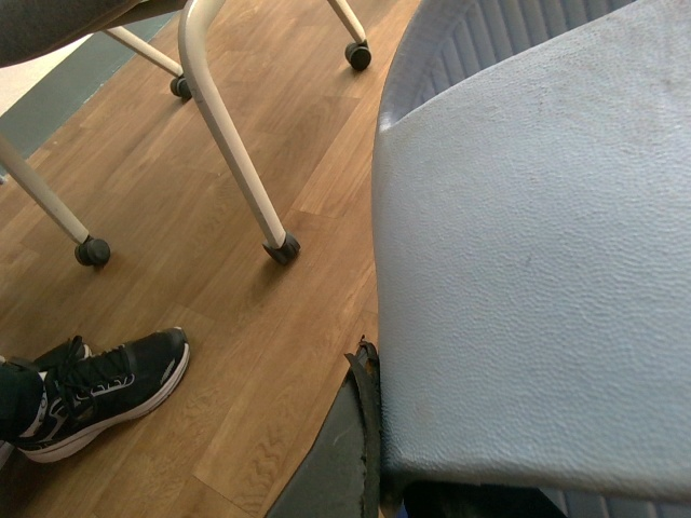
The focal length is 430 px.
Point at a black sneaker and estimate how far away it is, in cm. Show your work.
Location: (102, 391)
Edges: (72, 342), (116, 422)
Span in the image = √((116 - 72)² + (422 - 342)²) = 91 px
Real span ≈ 13.3 cm
Distance = focal length × real span / span in the image = 430 × 13.3 / 91 = 62.8 cm
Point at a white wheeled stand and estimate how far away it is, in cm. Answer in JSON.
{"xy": [286, 245], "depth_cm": 66.4}
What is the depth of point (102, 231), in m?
0.899
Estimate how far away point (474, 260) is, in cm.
6.5
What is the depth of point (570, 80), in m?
0.066
